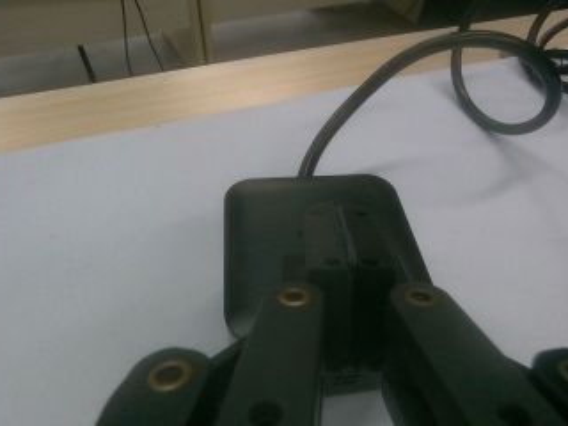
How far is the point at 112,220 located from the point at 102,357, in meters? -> The direct distance between the point at 112,220 and the point at 102,357 works out to 0.070 meters.
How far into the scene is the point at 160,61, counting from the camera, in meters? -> In camera coordinates, the point at 160,61 has a depth of 1.479 meters.
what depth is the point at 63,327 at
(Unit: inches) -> From the lens, the point at 63,327 is about 6.2 inches away.
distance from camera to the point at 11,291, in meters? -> The distance from the camera to the point at 11,291 is 0.168 meters.
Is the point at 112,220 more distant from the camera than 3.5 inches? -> yes
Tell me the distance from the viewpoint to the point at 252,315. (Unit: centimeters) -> The distance between the lens and the point at 252,315 is 8.3 centimeters.
